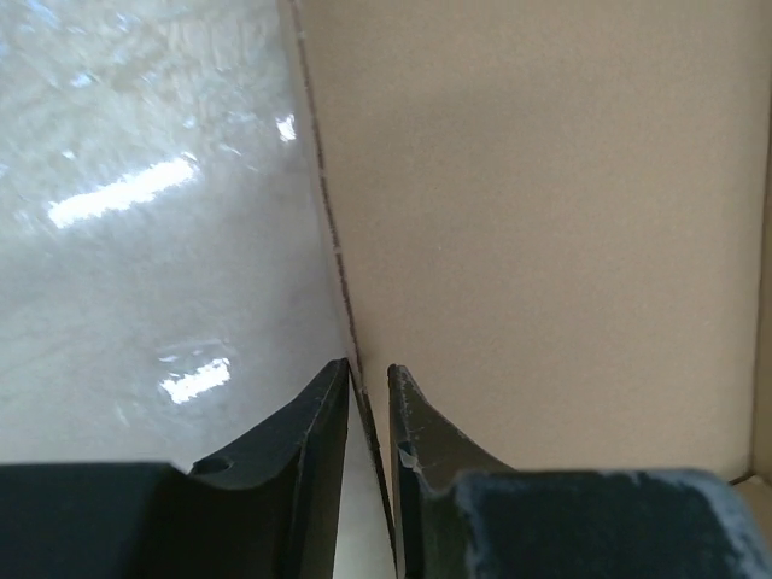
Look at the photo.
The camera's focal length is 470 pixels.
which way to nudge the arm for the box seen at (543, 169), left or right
Right.
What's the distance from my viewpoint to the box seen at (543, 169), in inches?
7 inches.
